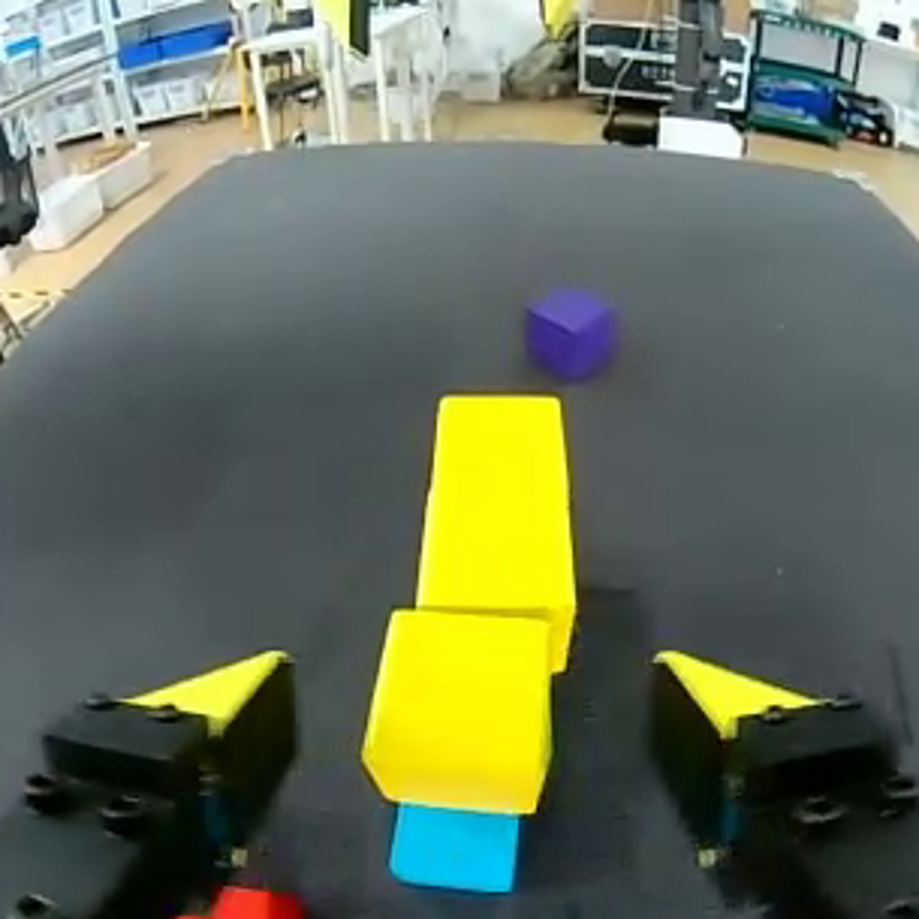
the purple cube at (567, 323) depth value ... 11 inches
